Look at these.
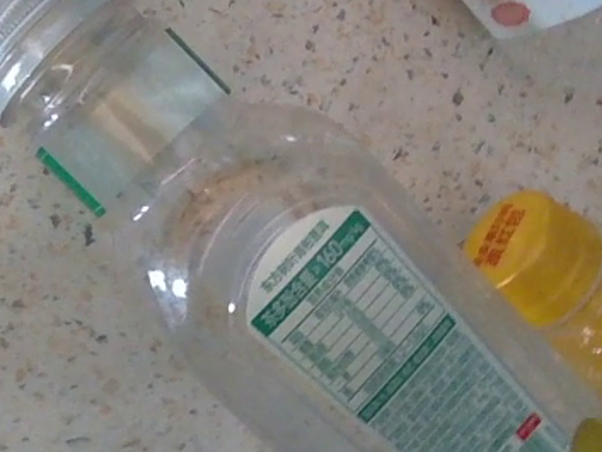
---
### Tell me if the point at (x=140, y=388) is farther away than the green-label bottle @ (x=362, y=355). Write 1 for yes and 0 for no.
1

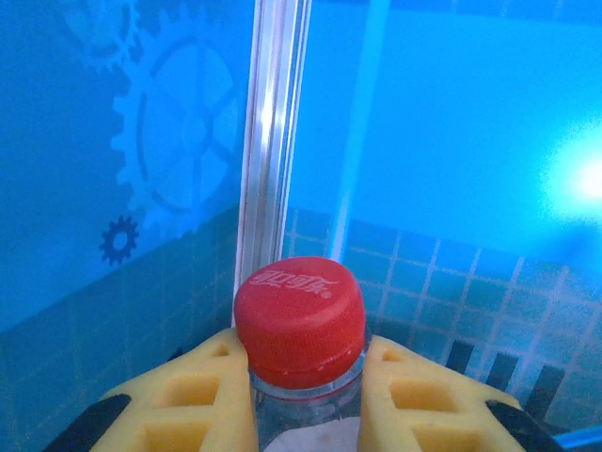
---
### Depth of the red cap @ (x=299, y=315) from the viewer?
7.5 centimetres

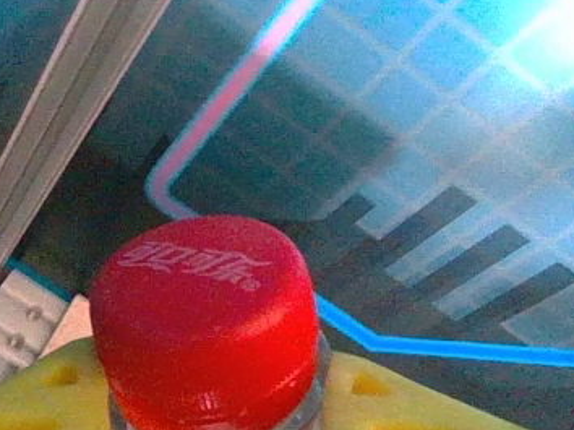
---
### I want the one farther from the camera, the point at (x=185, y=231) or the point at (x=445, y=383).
the point at (x=445, y=383)

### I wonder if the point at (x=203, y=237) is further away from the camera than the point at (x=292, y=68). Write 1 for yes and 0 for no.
0

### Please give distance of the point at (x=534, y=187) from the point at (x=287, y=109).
14.9 centimetres

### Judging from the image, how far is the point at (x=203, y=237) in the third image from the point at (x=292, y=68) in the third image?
28.5 centimetres

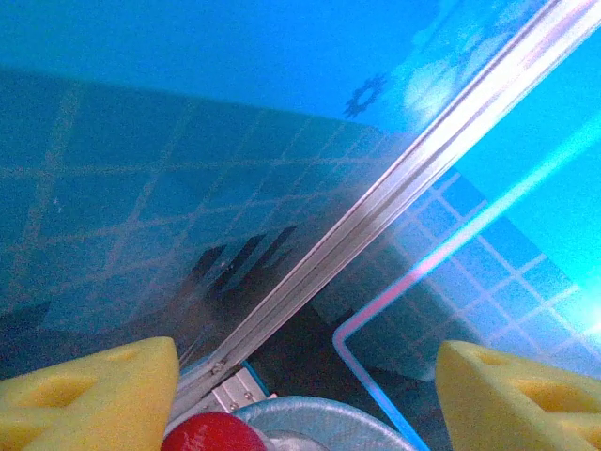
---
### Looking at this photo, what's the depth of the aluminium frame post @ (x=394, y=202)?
38.2 centimetres

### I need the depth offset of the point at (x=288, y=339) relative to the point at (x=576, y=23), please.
24.3 centimetres

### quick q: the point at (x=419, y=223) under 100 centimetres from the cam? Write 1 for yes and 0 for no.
1

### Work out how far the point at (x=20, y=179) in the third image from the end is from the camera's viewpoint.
15.0 centimetres

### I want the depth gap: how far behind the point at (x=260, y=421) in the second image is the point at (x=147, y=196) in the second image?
14.5 centimetres

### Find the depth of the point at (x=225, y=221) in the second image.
33.8 centimetres

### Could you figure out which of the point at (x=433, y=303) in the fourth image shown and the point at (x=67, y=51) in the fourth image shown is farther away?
the point at (x=433, y=303) in the fourth image shown

